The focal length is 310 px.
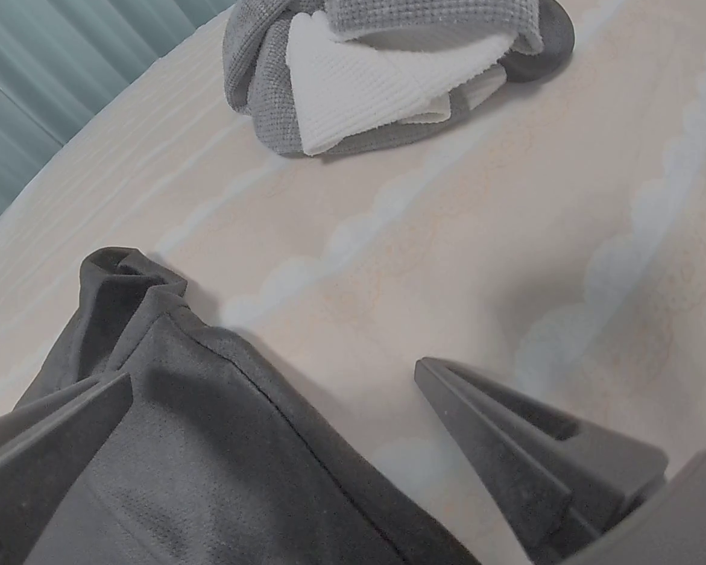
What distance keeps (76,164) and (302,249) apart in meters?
0.627

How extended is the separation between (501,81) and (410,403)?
5.22 inches

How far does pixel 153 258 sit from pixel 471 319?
0.169 m

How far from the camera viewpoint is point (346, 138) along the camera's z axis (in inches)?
5.40

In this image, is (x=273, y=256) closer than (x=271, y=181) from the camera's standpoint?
Yes

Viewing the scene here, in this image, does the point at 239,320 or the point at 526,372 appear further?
the point at 239,320

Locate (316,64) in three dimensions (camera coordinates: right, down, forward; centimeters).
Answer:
(-1.2, -9.8, 12.1)

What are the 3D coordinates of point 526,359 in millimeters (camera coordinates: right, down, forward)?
(48, 22, 85)

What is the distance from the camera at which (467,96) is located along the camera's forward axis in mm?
120

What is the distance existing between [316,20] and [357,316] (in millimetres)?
142

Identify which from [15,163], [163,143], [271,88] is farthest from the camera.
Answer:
[15,163]

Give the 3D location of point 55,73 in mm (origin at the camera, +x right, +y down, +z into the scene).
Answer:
(-1138, -797, 677)

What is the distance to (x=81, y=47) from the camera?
0.666 meters

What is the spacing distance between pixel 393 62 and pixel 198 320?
0.415 ft

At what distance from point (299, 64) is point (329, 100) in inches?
1.15

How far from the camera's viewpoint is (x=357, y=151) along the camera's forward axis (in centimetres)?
14.1

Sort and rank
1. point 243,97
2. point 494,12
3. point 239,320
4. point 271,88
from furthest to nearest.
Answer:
point 243,97, point 271,88, point 239,320, point 494,12

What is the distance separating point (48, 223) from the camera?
31.2cm

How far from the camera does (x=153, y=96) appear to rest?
41.0 cm

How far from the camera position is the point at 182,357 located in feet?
0.318

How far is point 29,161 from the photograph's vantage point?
2.814 feet

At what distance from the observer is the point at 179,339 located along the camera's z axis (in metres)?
0.100

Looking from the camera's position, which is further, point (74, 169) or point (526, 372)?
point (74, 169)
